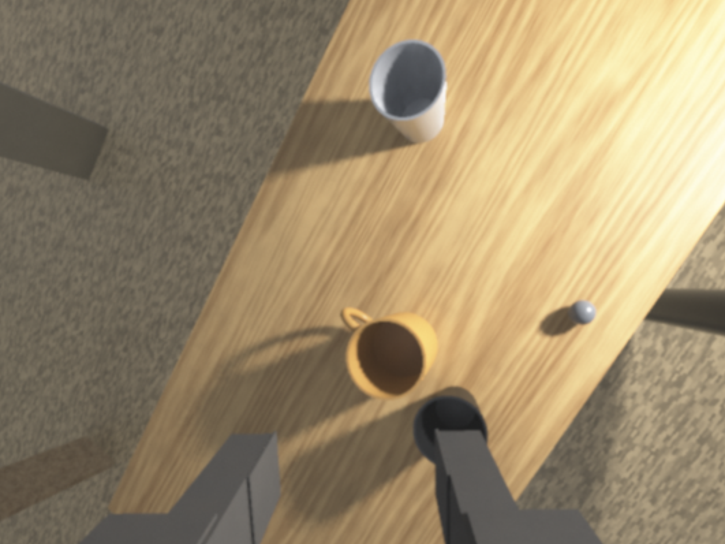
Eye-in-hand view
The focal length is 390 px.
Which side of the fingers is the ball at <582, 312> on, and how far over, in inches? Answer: Right 8.9 inches.
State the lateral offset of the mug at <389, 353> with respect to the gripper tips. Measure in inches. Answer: Right 0.5 inches.
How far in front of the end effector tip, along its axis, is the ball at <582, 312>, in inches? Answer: 12.5 inches.
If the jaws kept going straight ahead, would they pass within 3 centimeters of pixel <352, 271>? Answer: No.
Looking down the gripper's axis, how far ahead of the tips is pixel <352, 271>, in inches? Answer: 16.5 inches.
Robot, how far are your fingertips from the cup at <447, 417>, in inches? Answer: 15.9 inches.
